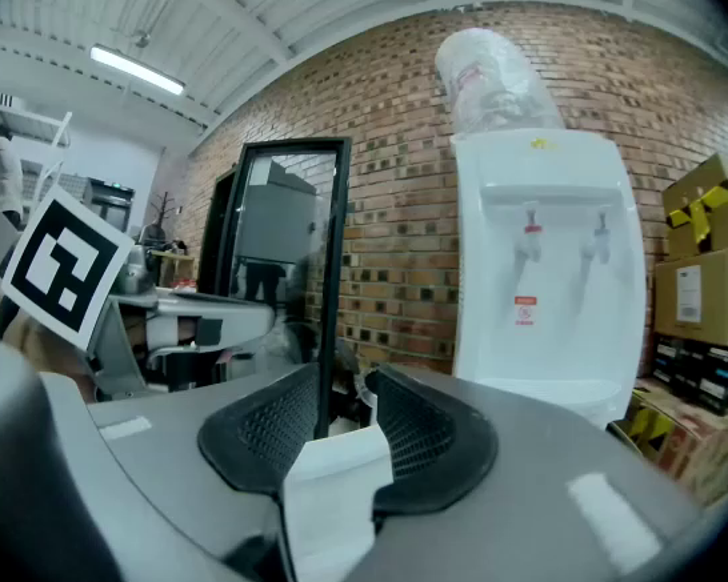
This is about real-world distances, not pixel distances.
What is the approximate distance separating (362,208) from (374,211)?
0.195 ft

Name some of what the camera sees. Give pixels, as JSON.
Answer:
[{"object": "dispenser", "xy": [544, 279]}]

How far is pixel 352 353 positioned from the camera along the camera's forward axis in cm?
76.7

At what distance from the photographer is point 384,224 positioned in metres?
0.762

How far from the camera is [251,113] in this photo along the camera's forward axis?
1.299m

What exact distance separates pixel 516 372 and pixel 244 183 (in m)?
0.822

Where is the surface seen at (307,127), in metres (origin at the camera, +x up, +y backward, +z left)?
(1.004, -0.963, 0.337)

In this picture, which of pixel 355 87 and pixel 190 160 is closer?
pixel 355 87

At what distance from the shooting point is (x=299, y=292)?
589mm

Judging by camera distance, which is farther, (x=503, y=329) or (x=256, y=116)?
(x=256, y=116)

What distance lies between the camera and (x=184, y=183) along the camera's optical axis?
2.012m

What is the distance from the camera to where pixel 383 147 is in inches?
29.84

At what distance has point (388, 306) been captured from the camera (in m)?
0.757

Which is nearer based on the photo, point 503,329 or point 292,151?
point 503,329

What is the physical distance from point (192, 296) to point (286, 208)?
1.690 ft

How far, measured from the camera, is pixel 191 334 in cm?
10.7

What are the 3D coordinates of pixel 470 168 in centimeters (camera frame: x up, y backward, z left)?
(18.2, -25.6, -16.6)

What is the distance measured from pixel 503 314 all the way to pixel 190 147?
3926mm
